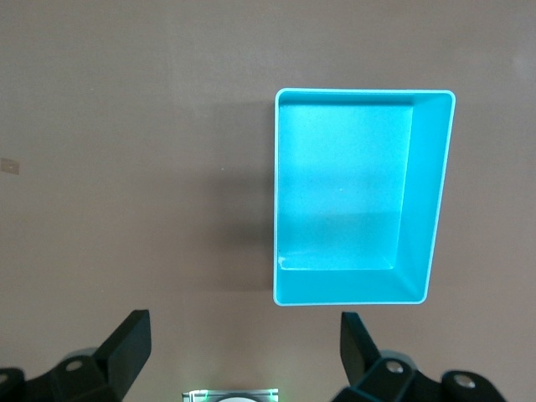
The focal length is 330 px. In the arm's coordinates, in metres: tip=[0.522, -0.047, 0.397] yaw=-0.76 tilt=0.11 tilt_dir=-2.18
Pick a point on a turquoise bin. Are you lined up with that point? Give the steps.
Turquoise bin: pixel (362, 154)
Going straight down, the gripper lands at: (257, 184)
Error right in the picture ≈ 0.177 m
Error up in the picture ≈ 0.049 m
Picture right, in the arm's axes = (cos(yaw), sin(yaw)) = (cos(-0.76), sin(-0.76)) = (0.725, -0.689)
Picture up, in the arm's axes = (-sin(yaw), cos(yaw)) = (0.689, 0.725)
Move = error right × picture right + error up × picture up = 0.177 × (0.725, -0.689) + 0.049 × (0.689, 0.725) = (0.162, -0.086) m
Target = tip + move = (0.522, -0.047) + (0.162, -0.086) = (0.684, -0.133) m
Distance to move = √(0.162² + (-0.086)²) = 0.183 m
Lined up (within 0.02 m)? 0.183 ≥ 0.02, so no
